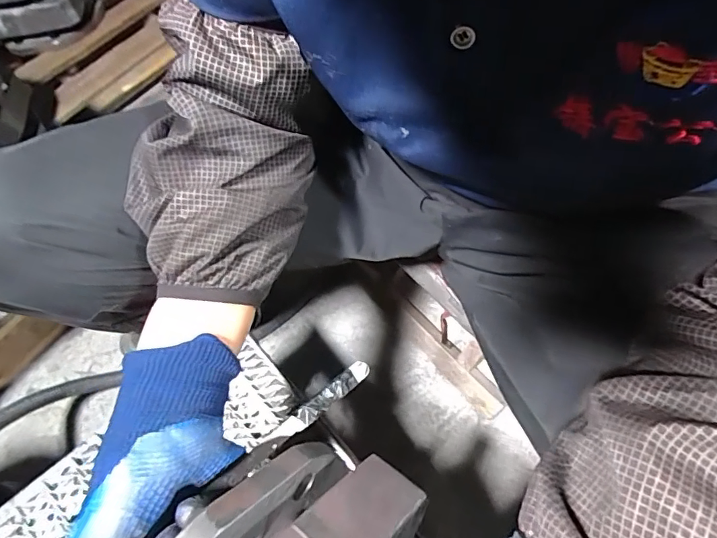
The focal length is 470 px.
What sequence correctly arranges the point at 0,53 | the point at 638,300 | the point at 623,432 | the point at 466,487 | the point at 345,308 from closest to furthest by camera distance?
the point at 623,432 < the point at 638,300 < the point at 466,487 < the point at 345,308 < the point at 0,53

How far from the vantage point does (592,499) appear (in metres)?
0.20

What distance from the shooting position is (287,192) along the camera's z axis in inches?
12.21

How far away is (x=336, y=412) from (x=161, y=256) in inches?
16.96

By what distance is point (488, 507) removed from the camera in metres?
0.59

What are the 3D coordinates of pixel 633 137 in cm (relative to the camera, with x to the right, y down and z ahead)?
(10.5, -5.0, 17.4)

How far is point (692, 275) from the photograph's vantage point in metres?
0.27

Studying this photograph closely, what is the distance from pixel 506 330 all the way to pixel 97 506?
281 mm

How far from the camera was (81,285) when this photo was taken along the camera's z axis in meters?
0.32

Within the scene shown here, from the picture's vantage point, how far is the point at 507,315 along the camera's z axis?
1.189 feet

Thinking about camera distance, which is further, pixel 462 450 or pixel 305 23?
pixel 462 450

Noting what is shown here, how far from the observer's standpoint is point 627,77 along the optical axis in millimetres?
160

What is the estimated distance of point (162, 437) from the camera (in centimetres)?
26.1

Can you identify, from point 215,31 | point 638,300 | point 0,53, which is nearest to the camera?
point 215,31

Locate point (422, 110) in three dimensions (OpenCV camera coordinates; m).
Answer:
(0.035, -0.086, 0.250)

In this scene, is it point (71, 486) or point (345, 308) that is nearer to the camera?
point (71, 486)

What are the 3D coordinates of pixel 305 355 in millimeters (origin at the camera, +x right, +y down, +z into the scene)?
(-78, 129, 708)

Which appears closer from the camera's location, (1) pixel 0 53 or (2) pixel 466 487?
(2) pixel 466 487

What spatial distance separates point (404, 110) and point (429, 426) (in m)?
0.50

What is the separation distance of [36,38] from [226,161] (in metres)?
0.79

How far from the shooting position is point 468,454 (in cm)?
62.5

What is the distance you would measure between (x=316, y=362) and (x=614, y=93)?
592 millimetres

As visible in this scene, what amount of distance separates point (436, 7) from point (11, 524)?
1.783 ft
